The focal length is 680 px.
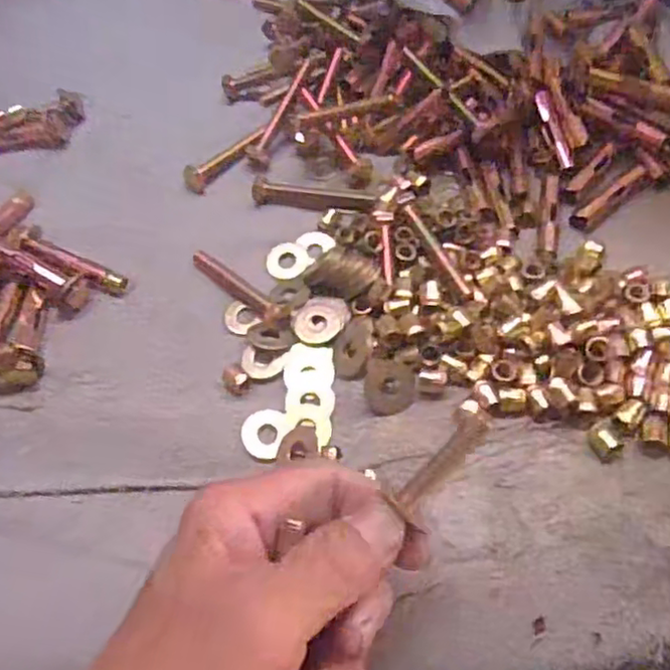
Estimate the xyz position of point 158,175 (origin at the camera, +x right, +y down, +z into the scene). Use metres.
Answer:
(-0.100, -0.090, 0.381)

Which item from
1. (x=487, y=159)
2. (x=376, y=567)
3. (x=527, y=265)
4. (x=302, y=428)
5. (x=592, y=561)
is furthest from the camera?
(x=487, y=159)

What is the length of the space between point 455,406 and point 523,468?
0.035 meters

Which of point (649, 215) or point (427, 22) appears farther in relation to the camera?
point (427, 22)

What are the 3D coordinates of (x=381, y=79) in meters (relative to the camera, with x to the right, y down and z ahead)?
(0.025, -0.138, 0.366)

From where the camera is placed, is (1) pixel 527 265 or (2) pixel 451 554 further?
(1) pixel 527 265

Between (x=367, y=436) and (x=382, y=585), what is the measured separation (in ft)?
0.263

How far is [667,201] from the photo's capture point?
321 mm

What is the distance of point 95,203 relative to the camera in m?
0.366

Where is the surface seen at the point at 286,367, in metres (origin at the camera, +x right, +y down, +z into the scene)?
(-0.021, 0.014, 0.293)

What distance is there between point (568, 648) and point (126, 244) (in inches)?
10.58

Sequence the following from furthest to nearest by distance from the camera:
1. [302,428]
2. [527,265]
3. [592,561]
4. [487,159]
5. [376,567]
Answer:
[487,159], [527,265], [302,428], [592,561], [376,567]

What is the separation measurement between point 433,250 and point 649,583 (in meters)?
0.156

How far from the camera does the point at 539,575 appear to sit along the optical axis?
0.245 m

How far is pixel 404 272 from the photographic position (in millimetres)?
308

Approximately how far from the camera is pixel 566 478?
0.858 ft

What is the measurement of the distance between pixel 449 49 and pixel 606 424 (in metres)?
0.215

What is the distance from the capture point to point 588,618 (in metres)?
0.240

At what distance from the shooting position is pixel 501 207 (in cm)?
32.7

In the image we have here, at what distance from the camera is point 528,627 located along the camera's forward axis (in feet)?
0.785

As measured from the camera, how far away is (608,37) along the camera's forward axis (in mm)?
369

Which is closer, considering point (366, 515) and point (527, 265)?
point (366, 515)

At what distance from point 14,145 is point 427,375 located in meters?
0.270
